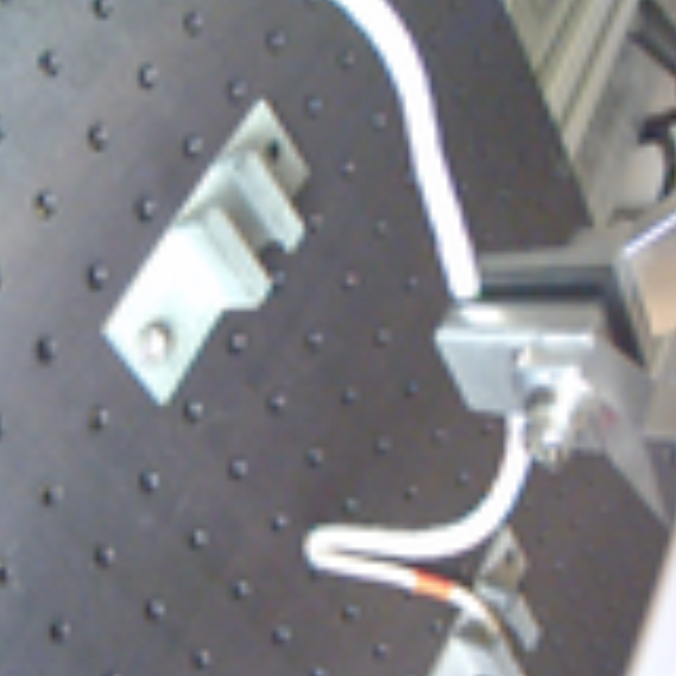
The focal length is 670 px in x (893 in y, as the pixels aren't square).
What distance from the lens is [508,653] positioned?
0.321 meters

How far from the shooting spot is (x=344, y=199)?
27.1 cm

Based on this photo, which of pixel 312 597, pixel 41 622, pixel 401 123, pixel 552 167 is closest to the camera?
pixel 41 622

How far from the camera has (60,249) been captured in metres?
0.201

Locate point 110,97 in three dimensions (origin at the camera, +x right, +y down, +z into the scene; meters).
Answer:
(-0.075, -0.060, 0.210)

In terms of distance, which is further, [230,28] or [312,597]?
[312,597]

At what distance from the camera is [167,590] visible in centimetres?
22.4

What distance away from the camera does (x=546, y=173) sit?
1.176 feet

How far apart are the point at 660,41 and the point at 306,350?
50.7 cm

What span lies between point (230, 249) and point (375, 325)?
0.296 ft

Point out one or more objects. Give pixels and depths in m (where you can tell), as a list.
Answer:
- fixture [199,243]: 0.210 m
- cable [407,97]

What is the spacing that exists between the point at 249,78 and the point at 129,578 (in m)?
0.141

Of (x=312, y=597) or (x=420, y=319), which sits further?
(x=420, y=319)

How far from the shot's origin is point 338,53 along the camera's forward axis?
26.8cm

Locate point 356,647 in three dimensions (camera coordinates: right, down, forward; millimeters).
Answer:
(8, 100, 278)

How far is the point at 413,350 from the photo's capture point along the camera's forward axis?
29.5 cm

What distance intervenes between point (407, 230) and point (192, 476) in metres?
0.125

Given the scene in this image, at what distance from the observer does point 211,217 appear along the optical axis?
20.3 centimetres
